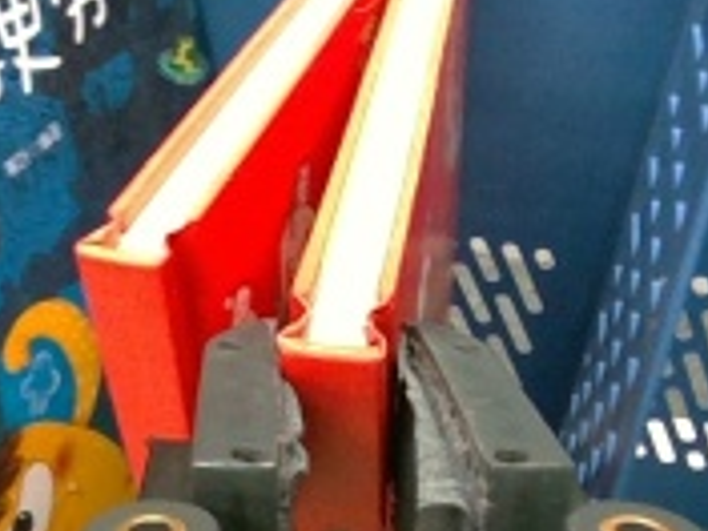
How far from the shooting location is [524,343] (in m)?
0.32

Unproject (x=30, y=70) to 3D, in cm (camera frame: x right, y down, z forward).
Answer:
(-7.5, -4.5, 19.9)

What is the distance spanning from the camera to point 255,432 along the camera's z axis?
7.4cm

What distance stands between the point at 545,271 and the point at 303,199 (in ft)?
0.59

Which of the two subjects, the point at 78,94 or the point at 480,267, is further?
the point at 480,267

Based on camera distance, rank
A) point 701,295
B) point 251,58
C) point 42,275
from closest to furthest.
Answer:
point 251,58 → point 42,275 → point 701,295

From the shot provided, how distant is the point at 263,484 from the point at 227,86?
0.223ft

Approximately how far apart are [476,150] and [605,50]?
1.86 inches

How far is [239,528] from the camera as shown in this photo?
71 millimetres

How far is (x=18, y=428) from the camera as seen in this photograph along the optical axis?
20.2 cm

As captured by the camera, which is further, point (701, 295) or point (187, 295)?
point (701, 295)

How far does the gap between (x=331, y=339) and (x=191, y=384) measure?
1.6 cm

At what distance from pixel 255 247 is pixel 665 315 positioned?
0.335 feet

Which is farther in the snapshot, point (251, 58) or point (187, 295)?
point (251, 58)

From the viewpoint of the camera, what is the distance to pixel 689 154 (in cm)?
19.5

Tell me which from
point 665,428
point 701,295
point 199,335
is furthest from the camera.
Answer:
point 665,428

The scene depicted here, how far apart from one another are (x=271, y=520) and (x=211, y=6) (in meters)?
0.23

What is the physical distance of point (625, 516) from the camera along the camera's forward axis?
71mm

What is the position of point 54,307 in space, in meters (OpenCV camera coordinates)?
(-0.075, 0.010, 0.213)

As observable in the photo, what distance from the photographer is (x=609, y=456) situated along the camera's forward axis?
0.21 meters

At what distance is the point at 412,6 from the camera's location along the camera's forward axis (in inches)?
7.00

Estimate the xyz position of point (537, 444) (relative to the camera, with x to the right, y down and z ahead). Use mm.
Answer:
(15, 15, 75)

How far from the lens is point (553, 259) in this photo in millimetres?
298
